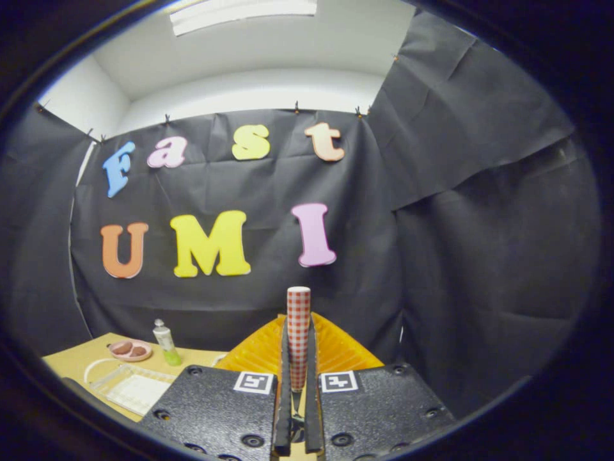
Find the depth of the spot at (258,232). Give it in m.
Roughly 0.880 metres from the viewpoint.
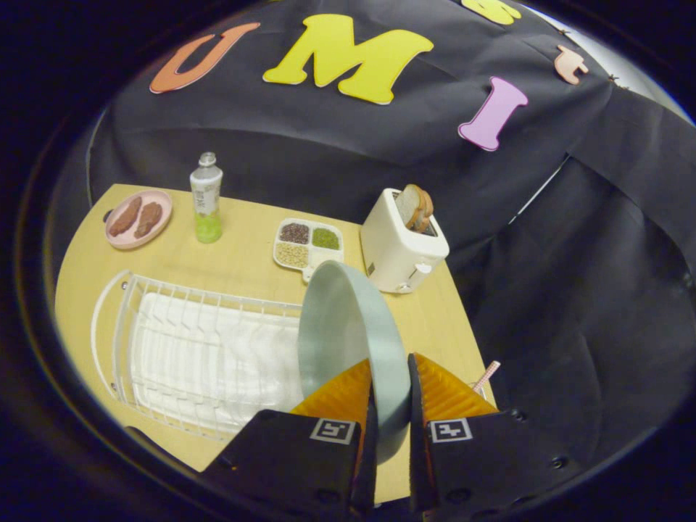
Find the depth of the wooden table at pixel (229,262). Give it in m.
Roughly 0.469 metres from the viewpoint.
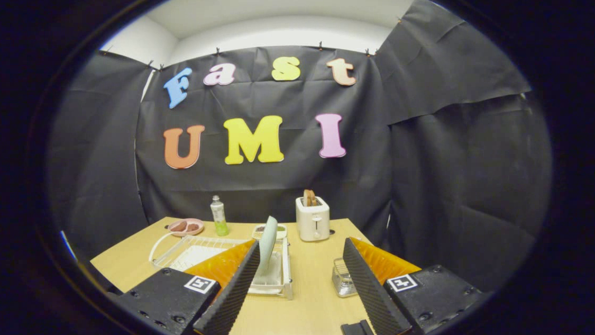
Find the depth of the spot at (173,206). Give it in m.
Roughly 0.886 metres from the viewpoint.
